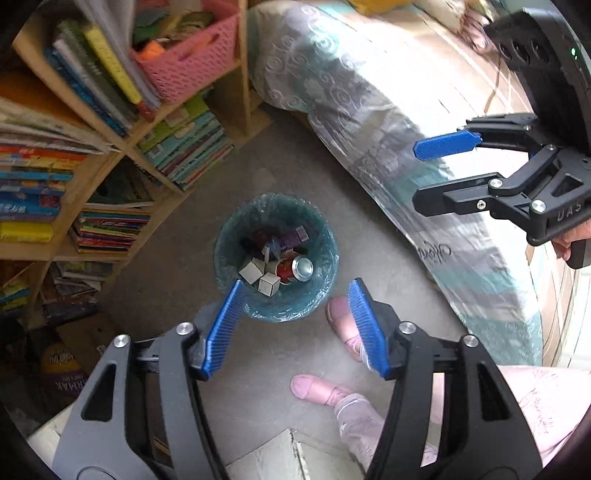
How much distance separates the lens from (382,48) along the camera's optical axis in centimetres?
31.2

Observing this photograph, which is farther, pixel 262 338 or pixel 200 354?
pixel 262 338

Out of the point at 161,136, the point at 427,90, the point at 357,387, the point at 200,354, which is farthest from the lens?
the point at 357,387

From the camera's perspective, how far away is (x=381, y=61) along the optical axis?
1.035 ft

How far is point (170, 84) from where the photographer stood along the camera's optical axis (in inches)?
10.49

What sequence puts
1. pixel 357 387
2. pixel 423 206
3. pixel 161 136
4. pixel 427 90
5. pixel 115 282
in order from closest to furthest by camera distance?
pixel 423 206 < pixel 427 90 < pixel 161 136 < pixel 115 282 < pixel 357 387

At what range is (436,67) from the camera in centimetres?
34.7

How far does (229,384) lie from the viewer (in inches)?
24.24

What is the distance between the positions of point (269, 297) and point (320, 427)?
0.623 metres

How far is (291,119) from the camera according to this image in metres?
0.748

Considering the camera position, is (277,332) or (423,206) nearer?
(423,206)

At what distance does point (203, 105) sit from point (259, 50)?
0.647ft

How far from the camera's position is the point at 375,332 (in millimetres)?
76

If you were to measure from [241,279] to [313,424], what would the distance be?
64.3cm

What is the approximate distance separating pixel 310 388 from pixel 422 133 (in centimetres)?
75.2

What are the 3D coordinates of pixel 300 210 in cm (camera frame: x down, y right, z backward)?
(-4.3, 0.9, -46.7)

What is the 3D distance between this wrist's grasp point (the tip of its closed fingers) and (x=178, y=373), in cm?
8.6

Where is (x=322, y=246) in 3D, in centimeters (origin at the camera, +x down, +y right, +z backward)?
(3.2, 5.6, -48.5)

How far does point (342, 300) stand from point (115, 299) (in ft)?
2.537

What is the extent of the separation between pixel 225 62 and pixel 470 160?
496mm

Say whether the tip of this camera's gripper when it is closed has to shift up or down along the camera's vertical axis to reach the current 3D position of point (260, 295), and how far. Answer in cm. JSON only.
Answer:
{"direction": "down", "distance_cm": 11.3}

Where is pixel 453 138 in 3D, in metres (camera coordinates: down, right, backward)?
(-0.072, 0.122, -0.136)

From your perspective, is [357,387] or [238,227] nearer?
[238,227]

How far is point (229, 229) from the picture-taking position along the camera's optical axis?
445 mm

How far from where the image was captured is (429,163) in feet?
1.208

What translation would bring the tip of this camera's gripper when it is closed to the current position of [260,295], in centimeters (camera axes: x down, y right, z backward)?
(11.4, -8.2, -38.6)

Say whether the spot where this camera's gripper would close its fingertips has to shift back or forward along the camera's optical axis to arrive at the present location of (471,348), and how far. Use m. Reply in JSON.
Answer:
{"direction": "back", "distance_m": 0.075}
